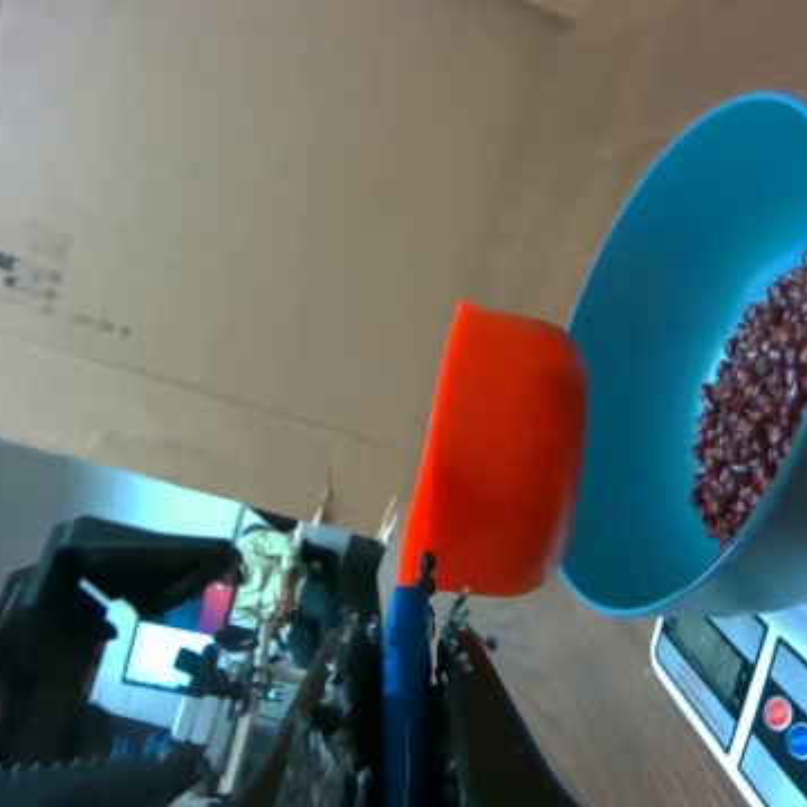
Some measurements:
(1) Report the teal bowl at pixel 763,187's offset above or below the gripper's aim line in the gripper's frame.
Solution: Up by 3.3 cm.
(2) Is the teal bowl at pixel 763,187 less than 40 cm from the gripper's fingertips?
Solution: Yes.
